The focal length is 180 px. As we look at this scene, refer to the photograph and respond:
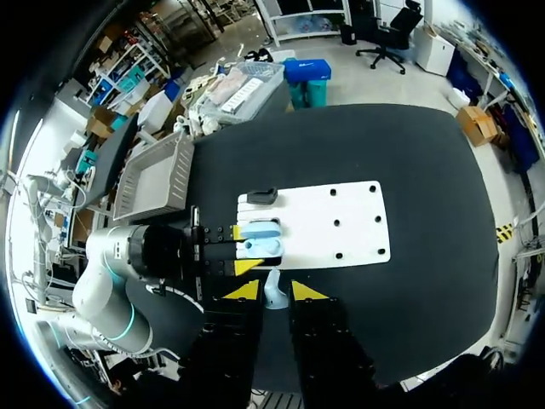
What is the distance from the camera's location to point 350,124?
373 millimetres

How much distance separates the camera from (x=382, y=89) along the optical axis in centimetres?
123.2

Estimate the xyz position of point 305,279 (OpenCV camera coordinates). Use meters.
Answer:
(0.054, 0.121, 0.315)

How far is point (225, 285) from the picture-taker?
0.35m

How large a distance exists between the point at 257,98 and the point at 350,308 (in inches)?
28.64

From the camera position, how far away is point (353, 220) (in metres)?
0.31

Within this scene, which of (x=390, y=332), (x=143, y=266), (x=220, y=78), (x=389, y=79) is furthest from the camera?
(x=389, y=79)

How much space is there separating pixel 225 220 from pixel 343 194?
0.26 m

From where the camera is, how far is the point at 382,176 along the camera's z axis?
322 millimetres

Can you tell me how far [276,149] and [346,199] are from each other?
20.2cm

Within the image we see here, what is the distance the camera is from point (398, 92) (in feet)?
3.85

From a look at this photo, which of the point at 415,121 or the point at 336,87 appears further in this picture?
the point at 336,87

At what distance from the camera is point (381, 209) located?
300 mm

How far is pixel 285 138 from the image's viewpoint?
0.41m

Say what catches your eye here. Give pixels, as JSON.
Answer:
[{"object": "earbud", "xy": [272, 296]}]

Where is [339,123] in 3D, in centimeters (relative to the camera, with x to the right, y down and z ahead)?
(15.5, -22.4, 38.2)

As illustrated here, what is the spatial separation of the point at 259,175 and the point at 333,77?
72.28 inches

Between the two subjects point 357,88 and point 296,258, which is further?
point 357,88
